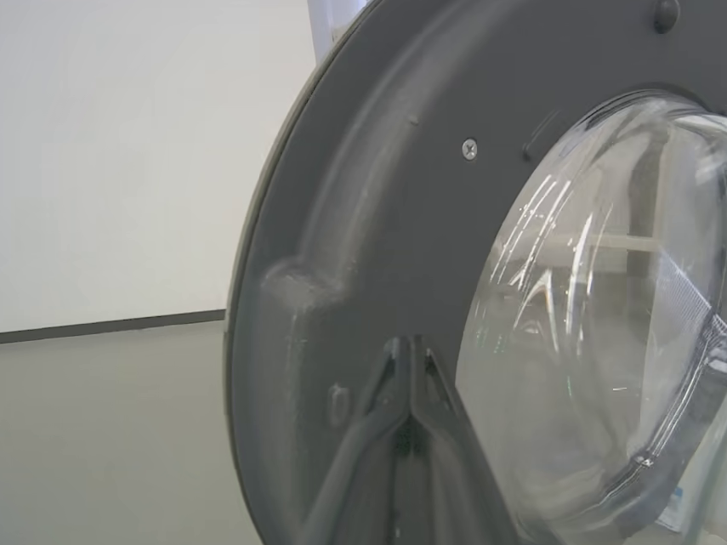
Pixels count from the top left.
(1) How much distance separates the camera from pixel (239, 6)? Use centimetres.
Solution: Looks like 80.5 centimetres.
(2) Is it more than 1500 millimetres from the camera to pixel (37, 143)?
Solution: no
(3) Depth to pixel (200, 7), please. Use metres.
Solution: Close to 0.806 metres.
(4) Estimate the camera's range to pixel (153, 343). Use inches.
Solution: Roughly 40.4 inches.
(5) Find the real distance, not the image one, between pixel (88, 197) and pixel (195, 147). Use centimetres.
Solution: Approximately 25.3 centimetres.
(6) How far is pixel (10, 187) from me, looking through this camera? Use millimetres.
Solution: 955 millimetres from the camera.
